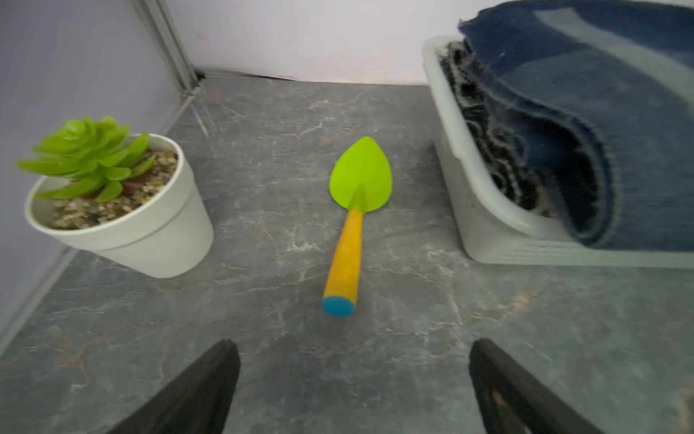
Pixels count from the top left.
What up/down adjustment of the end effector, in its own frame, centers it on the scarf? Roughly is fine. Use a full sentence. Relative to where the jaws point in the wrist view, the scarf is 3 inches up.
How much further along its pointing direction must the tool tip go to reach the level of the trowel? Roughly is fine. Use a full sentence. Depth-wise, along the approach, the trowel lies in front of the fingers by 5 inches.
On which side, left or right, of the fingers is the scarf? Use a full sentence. To bring the tool in line with the scarf, nudge it right.
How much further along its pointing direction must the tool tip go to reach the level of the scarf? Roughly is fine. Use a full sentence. The scarf lies ahead of the gripper tips, along the gripper axis, by 2 inches.
